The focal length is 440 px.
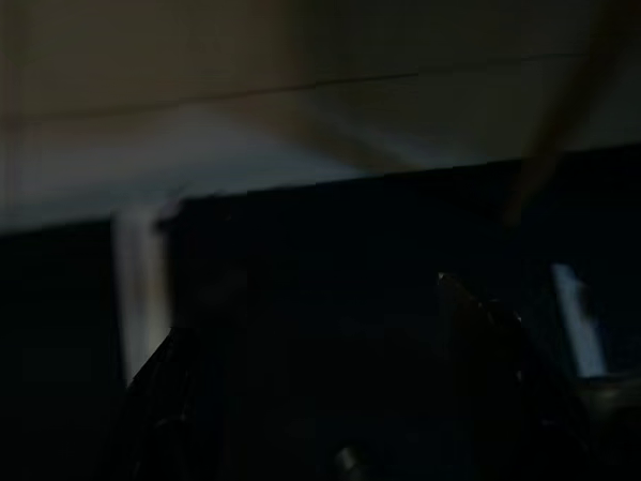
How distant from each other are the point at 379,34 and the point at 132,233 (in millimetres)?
549

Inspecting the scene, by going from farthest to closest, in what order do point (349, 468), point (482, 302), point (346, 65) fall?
point (346, 65)
point (349, 468)
point (482, 302)

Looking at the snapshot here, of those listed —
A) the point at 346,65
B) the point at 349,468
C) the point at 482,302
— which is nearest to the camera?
the point at 482,302

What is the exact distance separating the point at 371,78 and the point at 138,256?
497mm

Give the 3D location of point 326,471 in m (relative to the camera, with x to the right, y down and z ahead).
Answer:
(0.008, 0.302, 0.570)

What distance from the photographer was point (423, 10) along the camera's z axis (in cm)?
81.2

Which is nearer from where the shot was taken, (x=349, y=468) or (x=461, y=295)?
(x=461, y=295)

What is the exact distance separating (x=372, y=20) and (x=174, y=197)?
0.481 meters

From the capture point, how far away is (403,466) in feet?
1.901

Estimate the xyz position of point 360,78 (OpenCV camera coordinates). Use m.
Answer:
(0.070, -0.289, 0.784)

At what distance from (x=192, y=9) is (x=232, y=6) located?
7.2 centimetres

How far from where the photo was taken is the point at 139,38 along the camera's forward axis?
76.5cm

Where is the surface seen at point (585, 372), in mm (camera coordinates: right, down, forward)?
(378, 188, 624)

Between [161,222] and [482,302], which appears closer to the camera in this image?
[482,302]

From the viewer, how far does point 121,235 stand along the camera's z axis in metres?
0.630

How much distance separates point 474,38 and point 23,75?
0.796 metres

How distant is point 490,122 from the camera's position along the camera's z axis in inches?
30.09

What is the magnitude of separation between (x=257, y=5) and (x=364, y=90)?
25.1 centimetres

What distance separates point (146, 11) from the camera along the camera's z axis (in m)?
0.773

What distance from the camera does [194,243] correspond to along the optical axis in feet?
2.088

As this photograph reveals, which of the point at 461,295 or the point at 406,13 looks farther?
the point at 406,13

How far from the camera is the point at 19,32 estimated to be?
0.760 meters

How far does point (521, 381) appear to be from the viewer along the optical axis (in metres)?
0.073
